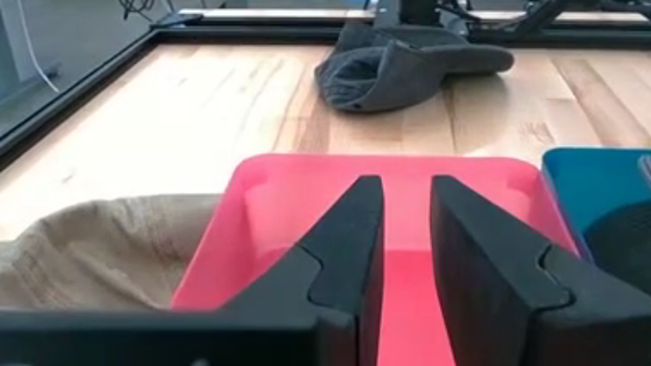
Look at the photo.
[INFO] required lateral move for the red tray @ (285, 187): left
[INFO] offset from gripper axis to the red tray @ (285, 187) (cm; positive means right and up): (-6, -12)
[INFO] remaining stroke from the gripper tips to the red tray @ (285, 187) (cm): 23
